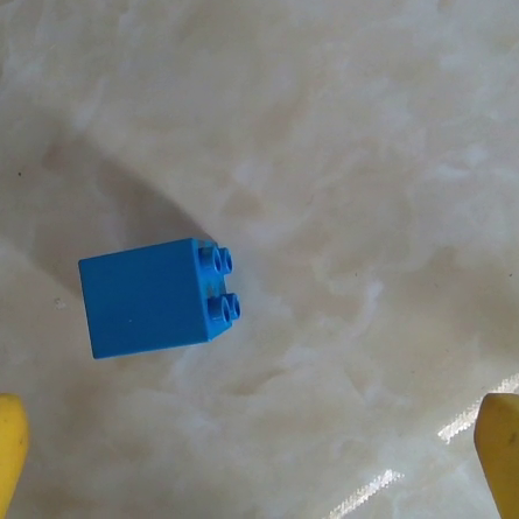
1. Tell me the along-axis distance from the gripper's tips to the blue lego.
5 centimetres
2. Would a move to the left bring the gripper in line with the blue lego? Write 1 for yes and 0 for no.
1
